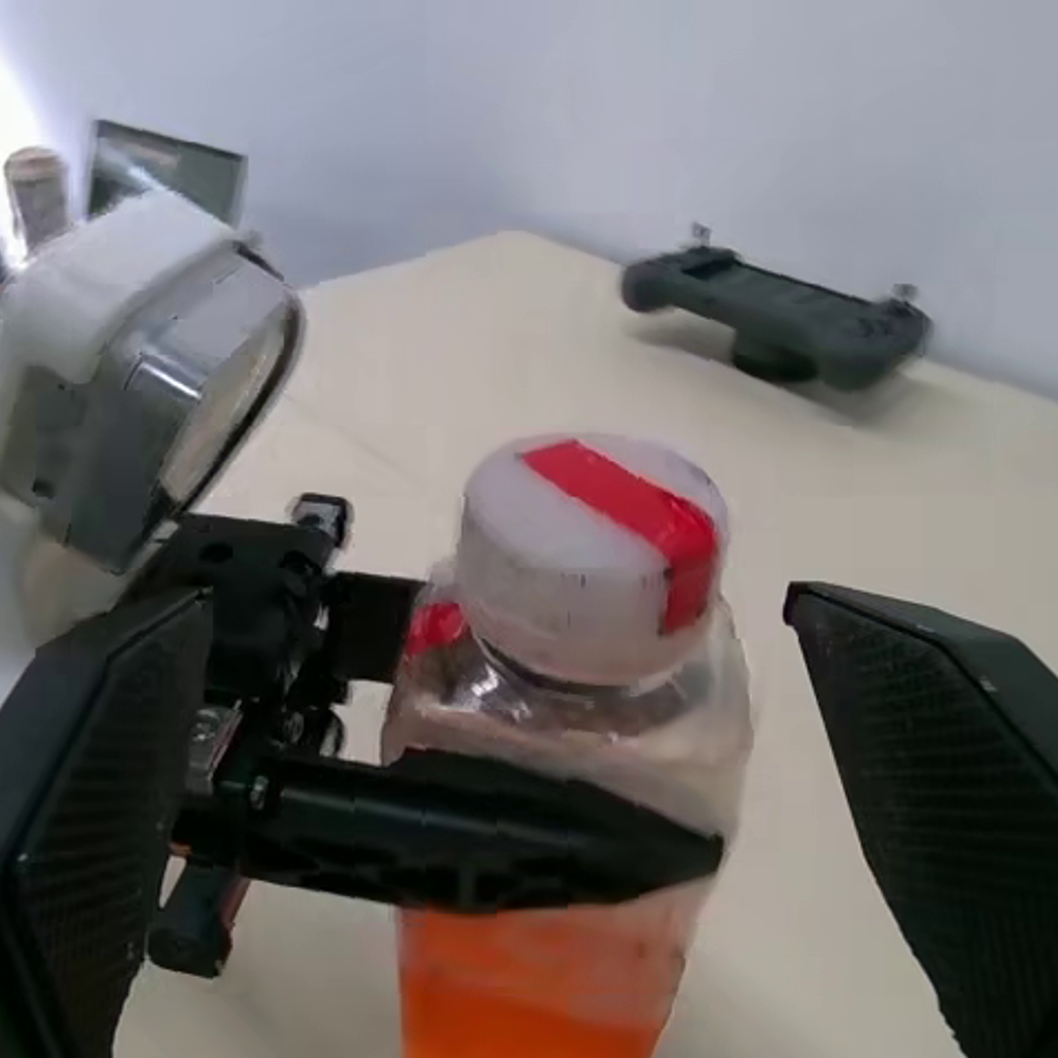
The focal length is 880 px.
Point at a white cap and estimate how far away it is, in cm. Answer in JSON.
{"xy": [599, 586], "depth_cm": 10.7}
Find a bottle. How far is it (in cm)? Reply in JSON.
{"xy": [571, 644], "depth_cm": 11.4}
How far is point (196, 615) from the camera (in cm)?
9.6
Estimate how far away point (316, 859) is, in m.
0.13
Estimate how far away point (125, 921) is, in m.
0.07
